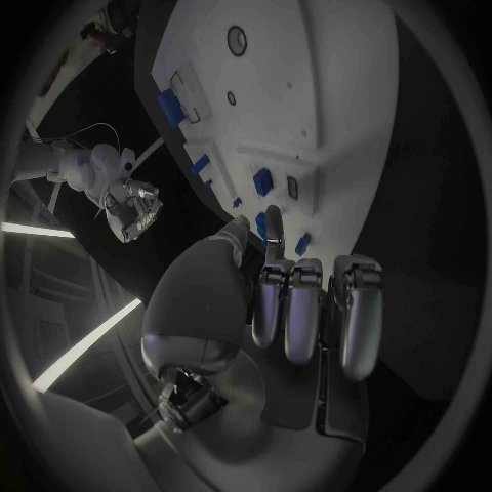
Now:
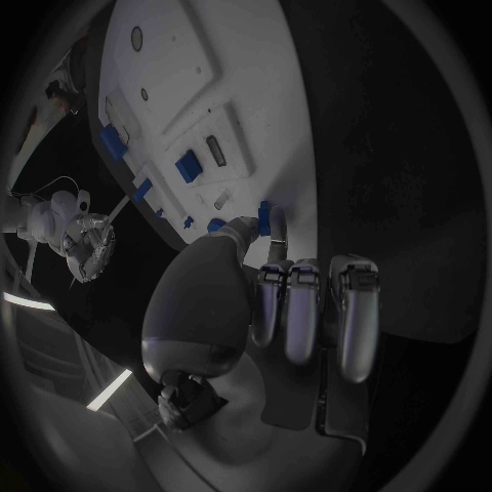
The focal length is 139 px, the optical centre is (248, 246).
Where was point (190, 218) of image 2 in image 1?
[239, 200]
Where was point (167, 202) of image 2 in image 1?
[220, 179]
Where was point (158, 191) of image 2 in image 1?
[214, 168]
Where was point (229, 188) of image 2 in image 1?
[289, 207]
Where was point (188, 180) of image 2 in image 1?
[260, 192]
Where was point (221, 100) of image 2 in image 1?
[312, 159]
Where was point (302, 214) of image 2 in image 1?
[338, 253]
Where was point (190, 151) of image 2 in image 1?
[267, 171]
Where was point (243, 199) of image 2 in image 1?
[298, 219]
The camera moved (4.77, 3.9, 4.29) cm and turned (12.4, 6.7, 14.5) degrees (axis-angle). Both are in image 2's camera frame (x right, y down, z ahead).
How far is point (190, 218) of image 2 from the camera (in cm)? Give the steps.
Same point in image 1: (239, 200)
Lens distortion: too large to triangulate
Estimated depth ≈ 25.5 cm
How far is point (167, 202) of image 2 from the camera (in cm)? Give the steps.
Same point in image 1: (220, 179)
Lens distortion: too large to triangulate
Estimated depth ≈ 22.8 cm
